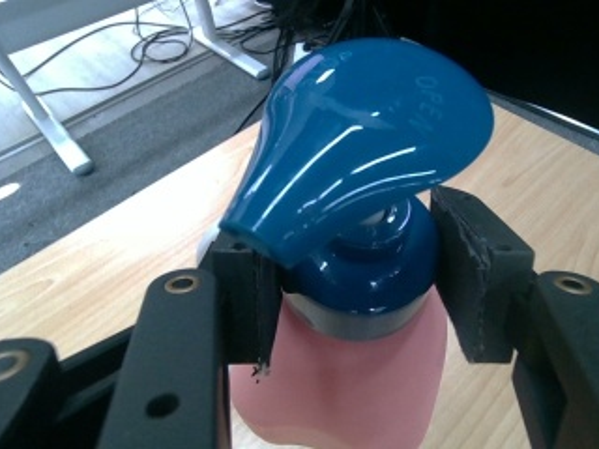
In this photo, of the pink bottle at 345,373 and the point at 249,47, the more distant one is the point at 249,47.
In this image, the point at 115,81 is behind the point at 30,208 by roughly 1.3 feet.
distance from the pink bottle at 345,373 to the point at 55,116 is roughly 6.0 feet
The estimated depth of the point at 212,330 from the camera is 0.2 feet.
